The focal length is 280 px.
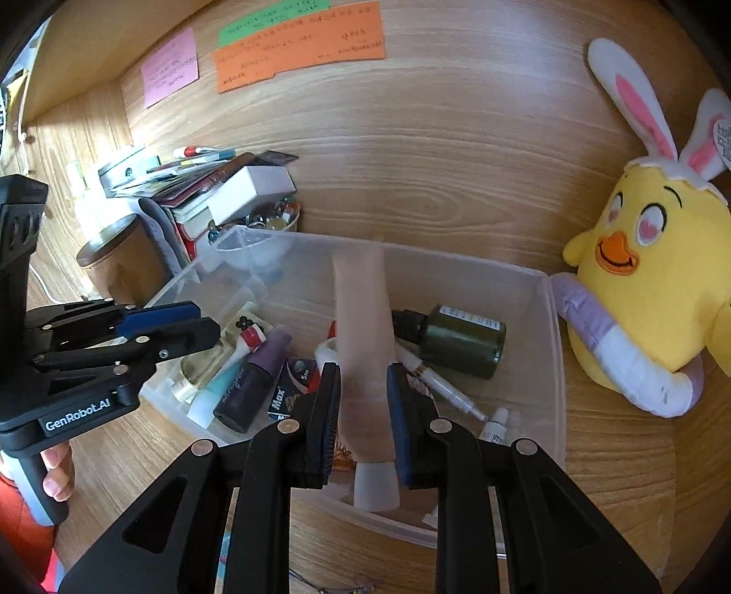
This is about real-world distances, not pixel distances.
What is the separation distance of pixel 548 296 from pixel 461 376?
8.1 cm

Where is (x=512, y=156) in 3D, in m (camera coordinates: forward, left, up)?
(0.200, -0.135, 0.130)

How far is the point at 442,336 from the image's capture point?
0.576 ft

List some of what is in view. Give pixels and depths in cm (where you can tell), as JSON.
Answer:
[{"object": "pale cosmetic tube", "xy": [365, 329], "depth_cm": 15.2}, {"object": "white pen", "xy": [448, 389], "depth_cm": 16.6}, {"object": "clear plastic bin", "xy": [457, 257]}, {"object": "purple bottle", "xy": [256, 384], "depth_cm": 17.2}, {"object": "dark green bottle", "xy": [457, 341], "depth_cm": 17.1}]

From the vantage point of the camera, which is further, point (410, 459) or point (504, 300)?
point (504, 300)

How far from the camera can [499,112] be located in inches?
7.00

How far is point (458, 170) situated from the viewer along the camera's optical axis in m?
0.23

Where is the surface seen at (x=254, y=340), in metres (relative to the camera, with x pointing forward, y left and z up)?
(0.192, 0.076, -0.026)

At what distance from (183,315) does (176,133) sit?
13.33 inches

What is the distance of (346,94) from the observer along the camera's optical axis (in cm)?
21.4

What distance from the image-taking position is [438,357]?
180mm

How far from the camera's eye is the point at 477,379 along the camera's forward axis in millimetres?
179

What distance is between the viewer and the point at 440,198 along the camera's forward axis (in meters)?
0.26

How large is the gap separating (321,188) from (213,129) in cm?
17.8

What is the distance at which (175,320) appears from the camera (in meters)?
0.15

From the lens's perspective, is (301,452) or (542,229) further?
(542,229)

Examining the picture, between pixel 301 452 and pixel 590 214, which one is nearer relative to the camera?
pixel 301 452

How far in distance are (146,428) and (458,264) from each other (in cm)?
27.6
